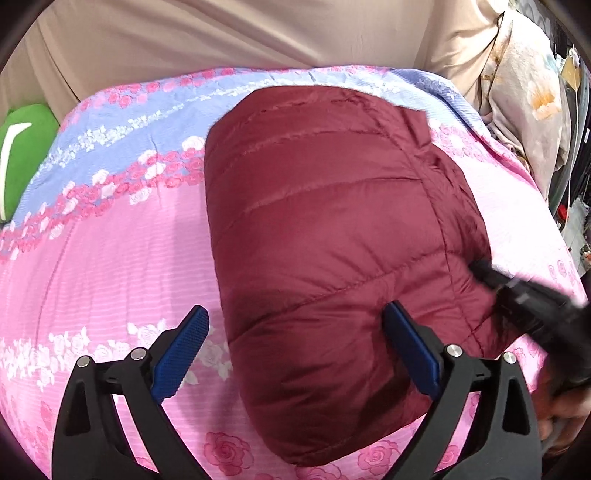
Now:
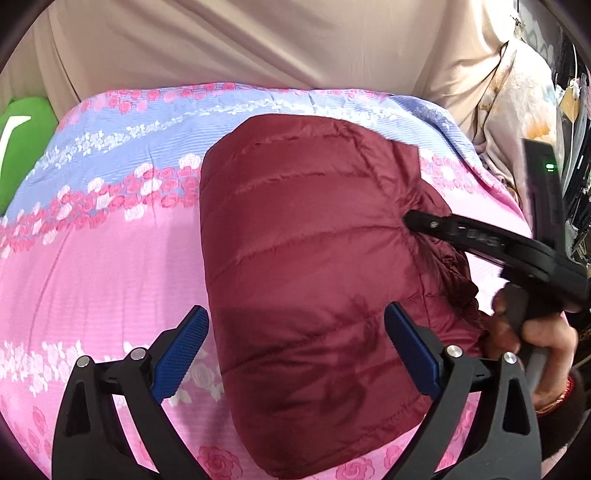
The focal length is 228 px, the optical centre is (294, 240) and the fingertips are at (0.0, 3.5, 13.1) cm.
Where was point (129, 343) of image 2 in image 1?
[133, 324]
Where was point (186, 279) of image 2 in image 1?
[192, 253]
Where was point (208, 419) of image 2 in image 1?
[216, 401]
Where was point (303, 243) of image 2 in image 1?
[317, 193]
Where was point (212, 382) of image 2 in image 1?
[219, 359]
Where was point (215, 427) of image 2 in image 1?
[223, 410]
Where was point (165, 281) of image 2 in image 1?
[170, 257]
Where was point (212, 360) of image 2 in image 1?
[219, 336]
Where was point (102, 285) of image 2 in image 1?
[107, 269]
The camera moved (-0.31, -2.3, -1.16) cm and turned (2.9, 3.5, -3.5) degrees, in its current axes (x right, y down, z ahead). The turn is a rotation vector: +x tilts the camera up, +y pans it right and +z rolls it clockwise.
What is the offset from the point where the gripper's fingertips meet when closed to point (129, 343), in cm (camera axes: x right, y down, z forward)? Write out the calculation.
Match in image 1: (133, 324)
Lens distortion: too large to triangulate
Estimated depth ≈ 15.6 cm
Right of the camera ≈ -15.5 cm
Down from the camera ≈ 9.7 cm
From the fingertips = (right, down, depth) - fingertips = (-15.5, 9.7, 15.6) - (0.0, 3.5, 13.1) = (-15.5, 6.2, 2.5) cm
Between the fingers? no
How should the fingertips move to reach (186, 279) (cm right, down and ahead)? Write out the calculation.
Match in image 1: (192, 253)
Lens distortion: too large to triangulate
Estimated depth ≈ 21.2 cm
Right of the camera ≈ -11.0 cm
Down from the camera ≈ 4.0 cm
From the fingertips = (right, down, depth) - fingertips = (-11.0, 4.0, 21.2) - (0.0, 3.5, 13.1) = (-11.0, 0.5, 8.1) cm
Between the fingers? no
